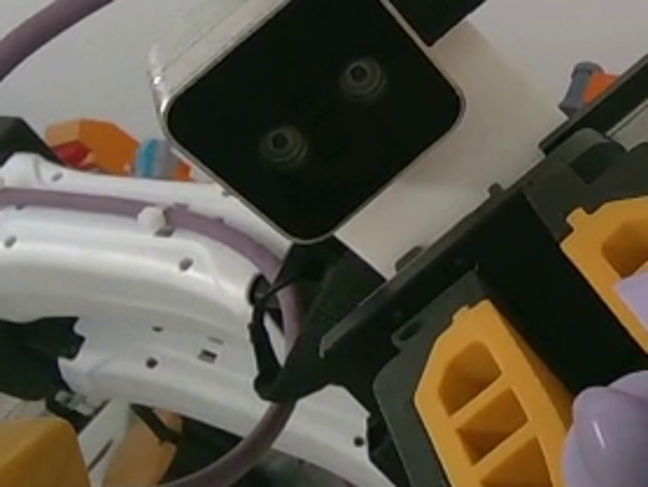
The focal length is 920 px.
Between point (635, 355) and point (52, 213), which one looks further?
point (52, 213)

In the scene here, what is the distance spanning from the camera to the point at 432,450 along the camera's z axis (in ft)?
0.486

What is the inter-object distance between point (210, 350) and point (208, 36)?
0.318 m

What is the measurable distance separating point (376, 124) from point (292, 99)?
0.053 feet

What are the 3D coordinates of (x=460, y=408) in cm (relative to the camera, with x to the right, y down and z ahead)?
(2.2, 2.6, 14.8)

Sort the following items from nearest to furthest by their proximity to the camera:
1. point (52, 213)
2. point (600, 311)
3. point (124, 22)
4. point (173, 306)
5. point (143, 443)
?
point (600, 311) → point (173, 306) → point (52, 213) → point (124, 22) → point (143, 443)

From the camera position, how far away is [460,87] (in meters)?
0.175

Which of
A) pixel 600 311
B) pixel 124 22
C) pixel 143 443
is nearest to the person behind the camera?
pixel 600 311

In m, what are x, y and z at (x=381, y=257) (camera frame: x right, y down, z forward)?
(0.012, 0.003, 0.196)

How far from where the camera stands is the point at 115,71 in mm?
707

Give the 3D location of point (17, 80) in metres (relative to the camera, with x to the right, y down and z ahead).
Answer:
(-0.222, -0.122, 0.713)

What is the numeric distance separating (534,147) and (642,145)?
0.034m

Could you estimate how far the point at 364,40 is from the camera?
0.153 m

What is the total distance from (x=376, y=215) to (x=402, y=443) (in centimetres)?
5.2

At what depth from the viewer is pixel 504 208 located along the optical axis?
0.567 ft

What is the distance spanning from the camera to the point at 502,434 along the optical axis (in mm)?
145

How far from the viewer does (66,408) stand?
0.506m

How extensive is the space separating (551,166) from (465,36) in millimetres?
30

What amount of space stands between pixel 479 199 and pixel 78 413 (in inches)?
14.52

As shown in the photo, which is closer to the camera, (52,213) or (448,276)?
(448,276)

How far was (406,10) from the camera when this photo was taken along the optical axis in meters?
0.162

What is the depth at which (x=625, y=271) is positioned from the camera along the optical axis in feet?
0.478
